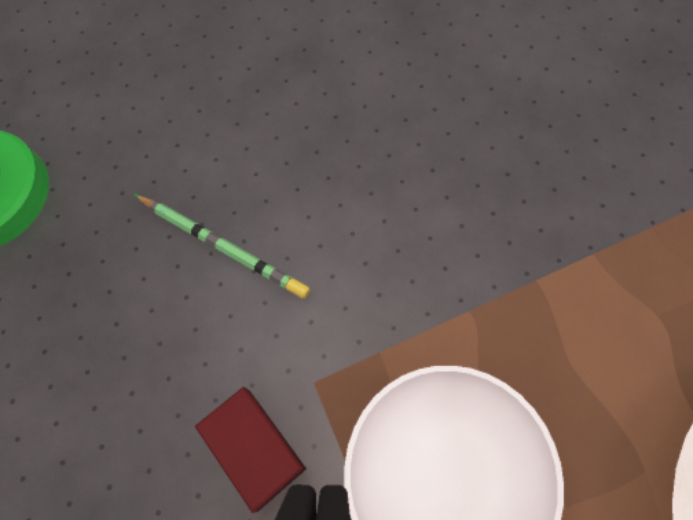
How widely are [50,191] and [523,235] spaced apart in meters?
0.335

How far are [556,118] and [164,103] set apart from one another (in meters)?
0.296

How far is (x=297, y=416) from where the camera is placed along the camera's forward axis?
333 millimetres

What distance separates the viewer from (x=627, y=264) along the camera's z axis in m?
0.353

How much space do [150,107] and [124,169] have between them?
56mm

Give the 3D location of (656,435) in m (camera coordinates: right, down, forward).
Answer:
(0.177, 0.100, 0.316)

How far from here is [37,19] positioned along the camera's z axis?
0.463 m

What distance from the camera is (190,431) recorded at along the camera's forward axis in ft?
1.097

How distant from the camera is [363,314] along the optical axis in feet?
1.158

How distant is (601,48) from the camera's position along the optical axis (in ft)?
1.366

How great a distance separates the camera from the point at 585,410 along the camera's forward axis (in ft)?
1.060

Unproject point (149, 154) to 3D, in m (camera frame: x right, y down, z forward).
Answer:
(-0.146, -0.078, 0.407)

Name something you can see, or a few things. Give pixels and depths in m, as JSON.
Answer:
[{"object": "block", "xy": [250, 449], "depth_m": 0.310}, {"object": "bowl", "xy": [453, 473], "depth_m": 0.312}, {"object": "pencil", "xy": [227, 248], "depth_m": 0.367}]

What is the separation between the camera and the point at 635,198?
0.370 metres

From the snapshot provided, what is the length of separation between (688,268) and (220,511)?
321 millimetres
